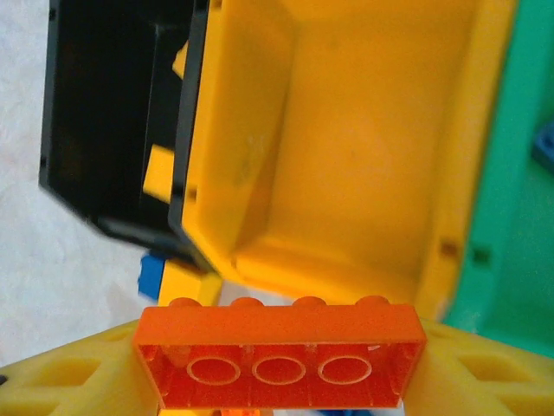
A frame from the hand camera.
Pixel x=14, y=185 sits deeper in the scene than pixel x=519, y=100, by 260 mm.
Pixel x=437, y=24 sits deeper in the scene than pixel x=435, y=310, by 48 mm.
Pixel x=110, y=210 sits deeper in the scene than pixel x=79, y=69, by 41 mm.
Straight-line distance, pixel x=437, y=24 to pixel x=435, y=310: 148 mm.
Pixel x=110, y=210 lies at a distance from pixel x=519, y=100 of about 256 mm.
The straight-line distance between pixel x=14, y=185 and pixel x=349, y=107 is 368 mm.
